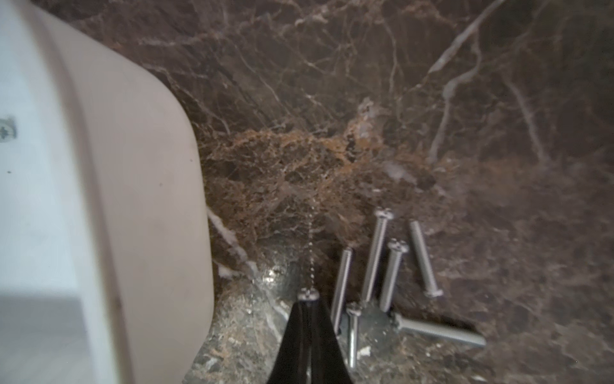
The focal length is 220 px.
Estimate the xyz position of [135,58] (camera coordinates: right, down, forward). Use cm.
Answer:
(-8.2, -6.1, 10.4)

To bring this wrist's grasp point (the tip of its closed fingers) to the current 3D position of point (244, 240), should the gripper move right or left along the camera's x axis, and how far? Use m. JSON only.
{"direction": "left", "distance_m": 0.032}

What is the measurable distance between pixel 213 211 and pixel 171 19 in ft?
0.282

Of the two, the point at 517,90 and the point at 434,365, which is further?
the point at 434,365

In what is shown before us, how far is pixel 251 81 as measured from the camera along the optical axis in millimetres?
99

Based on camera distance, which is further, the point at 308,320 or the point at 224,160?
the point at 224,160

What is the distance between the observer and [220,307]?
0.119m

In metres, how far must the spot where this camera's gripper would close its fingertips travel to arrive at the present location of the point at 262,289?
0.030

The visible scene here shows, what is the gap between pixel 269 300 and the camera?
115 millimetres

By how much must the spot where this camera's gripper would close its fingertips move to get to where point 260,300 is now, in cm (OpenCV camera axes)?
(-2.4, 0.3, 2.0)

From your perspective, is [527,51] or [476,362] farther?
[476,362]

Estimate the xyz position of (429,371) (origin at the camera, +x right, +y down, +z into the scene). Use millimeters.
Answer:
(64, 85, 110)

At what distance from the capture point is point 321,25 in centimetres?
9.2

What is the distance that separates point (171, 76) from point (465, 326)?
181 mm

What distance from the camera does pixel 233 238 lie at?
0.112 meters

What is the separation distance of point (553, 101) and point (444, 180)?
0.048m

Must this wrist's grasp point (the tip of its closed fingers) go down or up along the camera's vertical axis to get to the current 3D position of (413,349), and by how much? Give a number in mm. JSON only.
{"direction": "down", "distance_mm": 23}

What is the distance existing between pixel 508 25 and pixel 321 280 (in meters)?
0.127

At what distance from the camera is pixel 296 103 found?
98mm

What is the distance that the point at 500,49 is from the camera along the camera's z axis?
0.086 m

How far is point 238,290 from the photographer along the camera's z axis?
0.116 m

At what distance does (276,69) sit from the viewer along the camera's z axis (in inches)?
3.82

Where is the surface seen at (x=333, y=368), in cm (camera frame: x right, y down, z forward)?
(0.8, 4.7, 6.1)

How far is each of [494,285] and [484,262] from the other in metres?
0.012

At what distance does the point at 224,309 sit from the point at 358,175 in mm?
99
